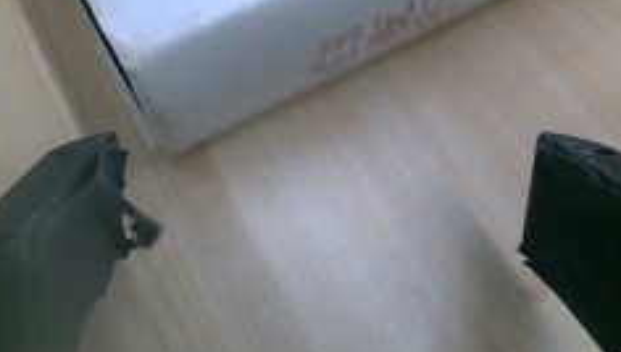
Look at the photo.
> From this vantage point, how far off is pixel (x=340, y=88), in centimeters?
roughly 13.4 centimeters
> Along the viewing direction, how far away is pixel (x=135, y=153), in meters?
roughly 0.123 meters
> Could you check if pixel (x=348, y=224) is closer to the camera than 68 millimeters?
no
